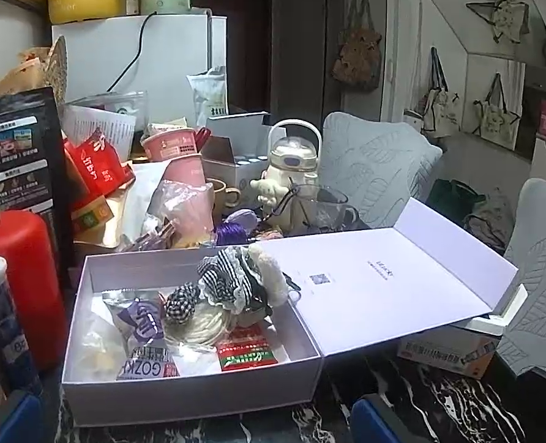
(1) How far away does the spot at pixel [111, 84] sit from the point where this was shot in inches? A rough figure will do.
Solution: 38
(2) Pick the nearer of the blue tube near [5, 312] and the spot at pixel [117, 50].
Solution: blue tube near [5, 312]
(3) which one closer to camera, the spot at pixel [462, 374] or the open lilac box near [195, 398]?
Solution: open lilac box near [195, 398]
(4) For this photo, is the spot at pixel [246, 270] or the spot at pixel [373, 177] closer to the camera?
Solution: spot at pixel [246, 270]
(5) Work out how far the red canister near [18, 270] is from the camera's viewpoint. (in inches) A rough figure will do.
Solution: 10
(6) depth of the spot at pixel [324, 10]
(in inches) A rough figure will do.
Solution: 118
